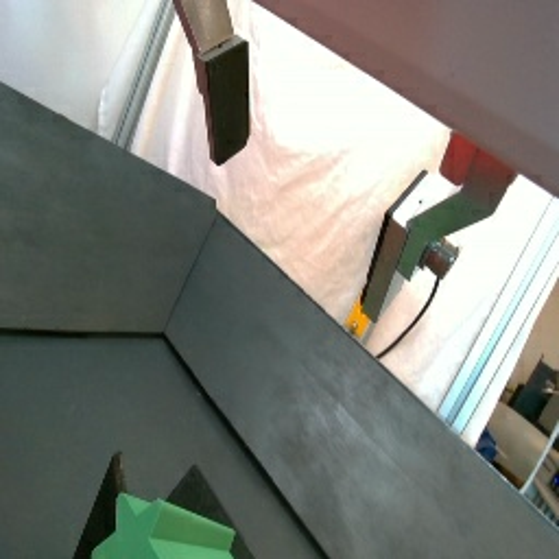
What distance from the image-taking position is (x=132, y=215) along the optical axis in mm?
498

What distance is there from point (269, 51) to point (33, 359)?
26.17 inches

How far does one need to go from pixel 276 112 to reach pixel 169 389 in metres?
0.51

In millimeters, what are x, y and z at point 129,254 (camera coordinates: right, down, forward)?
(-204, -30, 488)

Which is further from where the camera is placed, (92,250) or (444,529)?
(92,250)

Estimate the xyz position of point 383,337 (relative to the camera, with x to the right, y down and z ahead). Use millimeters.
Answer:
(193, 73, 596)

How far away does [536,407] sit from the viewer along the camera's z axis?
2900 millimetres

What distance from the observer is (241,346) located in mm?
511

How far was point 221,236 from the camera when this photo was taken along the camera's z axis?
24.90 inches

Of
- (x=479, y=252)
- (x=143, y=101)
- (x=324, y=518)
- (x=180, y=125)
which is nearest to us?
(x=324, y=518)

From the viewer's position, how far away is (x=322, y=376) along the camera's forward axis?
484 millimetres

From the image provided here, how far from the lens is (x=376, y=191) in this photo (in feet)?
2.06

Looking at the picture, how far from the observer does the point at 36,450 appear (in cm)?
28.2

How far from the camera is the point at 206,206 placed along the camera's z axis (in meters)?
0.65

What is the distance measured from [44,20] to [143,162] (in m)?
0.53

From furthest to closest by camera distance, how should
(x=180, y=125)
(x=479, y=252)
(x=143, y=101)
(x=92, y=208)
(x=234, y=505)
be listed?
(x=143, y=101) > (x=180, y=125) > (x=479, y=252) > (x=92, y=208) > (x=234, y=505)

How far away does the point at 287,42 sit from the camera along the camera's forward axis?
755mm

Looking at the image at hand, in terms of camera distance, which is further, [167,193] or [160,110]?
[160,110]

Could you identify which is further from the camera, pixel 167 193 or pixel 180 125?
pixel 180 125

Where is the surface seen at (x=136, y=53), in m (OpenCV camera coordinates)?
(-0.377, -0.474, 0.937)

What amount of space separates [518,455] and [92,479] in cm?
249.4

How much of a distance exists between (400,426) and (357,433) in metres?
0.06

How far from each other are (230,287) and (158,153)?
485mm
